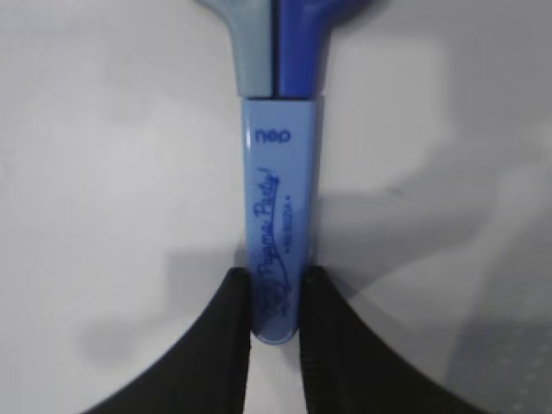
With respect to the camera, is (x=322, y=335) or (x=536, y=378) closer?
(x=322, y=335)

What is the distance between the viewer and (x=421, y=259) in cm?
11.5

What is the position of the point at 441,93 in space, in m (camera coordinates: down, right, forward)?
(-0.024, 0.040, 0.104)

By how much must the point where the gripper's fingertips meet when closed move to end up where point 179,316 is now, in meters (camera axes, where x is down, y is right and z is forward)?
(0.012, -0.028, 0.005)

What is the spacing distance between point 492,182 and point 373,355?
59 mm

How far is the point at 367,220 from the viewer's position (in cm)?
11.4

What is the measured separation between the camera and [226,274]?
0.112 m

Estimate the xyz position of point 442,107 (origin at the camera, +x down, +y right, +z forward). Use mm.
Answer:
(-21, 41, 105)

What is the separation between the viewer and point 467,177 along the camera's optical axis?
109mm

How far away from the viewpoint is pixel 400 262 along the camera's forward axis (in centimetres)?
11.6

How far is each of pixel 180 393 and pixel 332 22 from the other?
0.274 feet

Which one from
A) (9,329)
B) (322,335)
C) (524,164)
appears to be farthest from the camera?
(9,329)

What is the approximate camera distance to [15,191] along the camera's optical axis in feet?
0.396

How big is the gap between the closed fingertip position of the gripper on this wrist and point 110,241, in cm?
4.8

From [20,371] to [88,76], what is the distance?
9.6 cm

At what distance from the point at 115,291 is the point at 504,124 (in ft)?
0.378

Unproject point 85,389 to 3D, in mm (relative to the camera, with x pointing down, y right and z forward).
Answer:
(63, -61, 135)

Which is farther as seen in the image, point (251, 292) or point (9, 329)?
point (9, 329)

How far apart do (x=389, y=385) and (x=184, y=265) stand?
7.2 centimetres

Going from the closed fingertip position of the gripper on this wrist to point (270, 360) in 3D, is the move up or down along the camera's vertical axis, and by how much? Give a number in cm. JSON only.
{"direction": "down", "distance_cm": 2.5}

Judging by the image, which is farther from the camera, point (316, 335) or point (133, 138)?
point (133, 138)

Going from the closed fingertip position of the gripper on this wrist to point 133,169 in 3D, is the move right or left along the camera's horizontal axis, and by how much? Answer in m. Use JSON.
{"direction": "left", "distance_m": 0.038}

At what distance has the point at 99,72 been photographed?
0.363 feet

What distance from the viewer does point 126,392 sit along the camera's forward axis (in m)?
0.065

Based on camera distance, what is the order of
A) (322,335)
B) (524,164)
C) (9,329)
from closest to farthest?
(322,335), (524,164), (9,329)

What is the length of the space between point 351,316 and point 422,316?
0.130 ft

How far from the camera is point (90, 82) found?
0.112m
